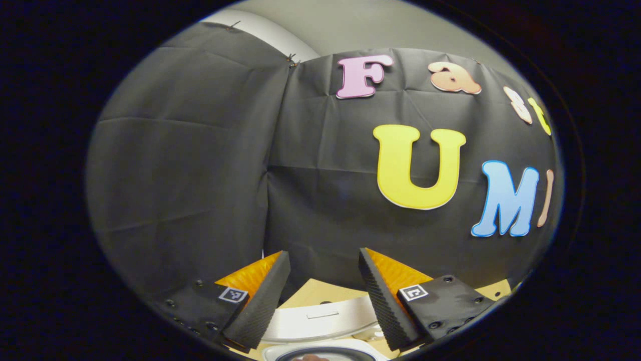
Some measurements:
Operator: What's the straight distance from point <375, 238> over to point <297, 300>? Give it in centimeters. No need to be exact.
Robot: About 44 centimetres
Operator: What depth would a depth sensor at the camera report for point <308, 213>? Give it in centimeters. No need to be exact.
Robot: About 70 centimetres
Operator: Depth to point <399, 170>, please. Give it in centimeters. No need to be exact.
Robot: About 52 centimetres
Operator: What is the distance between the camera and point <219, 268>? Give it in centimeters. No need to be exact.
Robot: About 54 centimetres
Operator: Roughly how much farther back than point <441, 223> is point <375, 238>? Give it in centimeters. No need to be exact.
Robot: About 12 centimetres
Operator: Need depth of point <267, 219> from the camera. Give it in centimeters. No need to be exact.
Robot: About 80 centimetres
